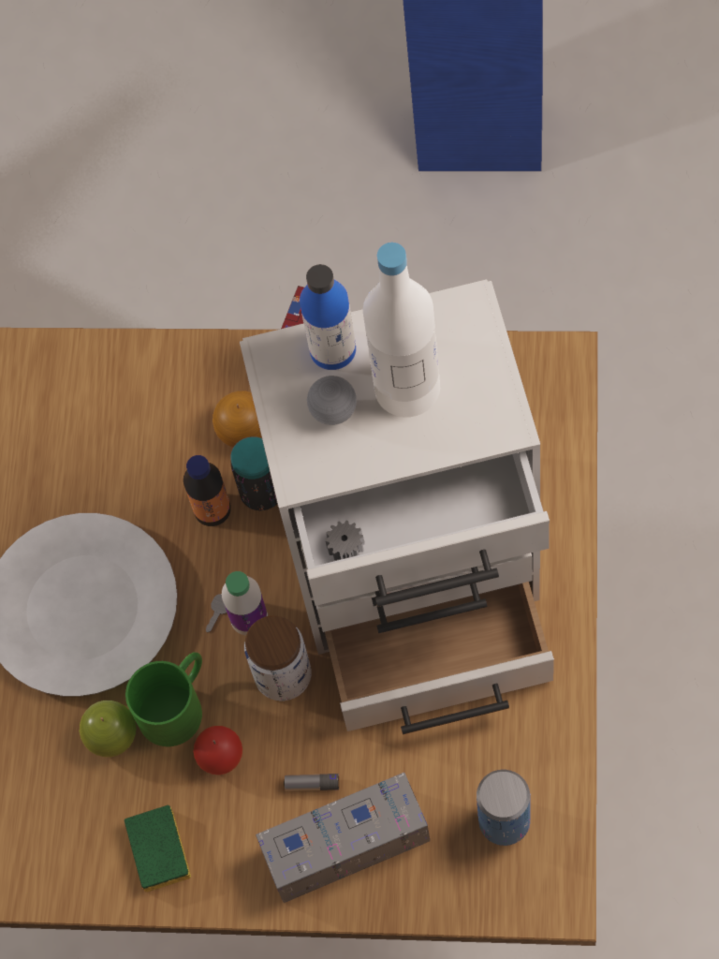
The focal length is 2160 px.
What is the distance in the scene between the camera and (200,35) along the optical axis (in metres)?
4.264

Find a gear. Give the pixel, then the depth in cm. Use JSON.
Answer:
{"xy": [344, 540], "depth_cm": 251.7}

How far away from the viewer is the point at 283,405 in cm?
249.8

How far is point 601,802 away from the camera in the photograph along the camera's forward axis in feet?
11.686

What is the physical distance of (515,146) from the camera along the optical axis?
3998 millimetres

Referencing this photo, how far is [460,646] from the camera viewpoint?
2.862 m

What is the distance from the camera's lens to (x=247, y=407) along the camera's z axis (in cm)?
296.4

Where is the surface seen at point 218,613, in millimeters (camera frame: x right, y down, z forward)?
(-190, 181, 2917)

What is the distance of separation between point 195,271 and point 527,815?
1.656m

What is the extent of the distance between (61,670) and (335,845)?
46.4 centimetres

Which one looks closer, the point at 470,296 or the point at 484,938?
the point at 470,296

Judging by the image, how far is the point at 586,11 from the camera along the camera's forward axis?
421.9 centimetres

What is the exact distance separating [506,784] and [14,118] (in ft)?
6.796

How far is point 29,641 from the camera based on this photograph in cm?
291.7

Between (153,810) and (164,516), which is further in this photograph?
(164,516)

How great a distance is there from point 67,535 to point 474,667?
23.23 inches

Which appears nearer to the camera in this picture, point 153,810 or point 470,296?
point 470,296

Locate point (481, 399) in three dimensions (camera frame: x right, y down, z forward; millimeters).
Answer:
(140, -92, 2482)
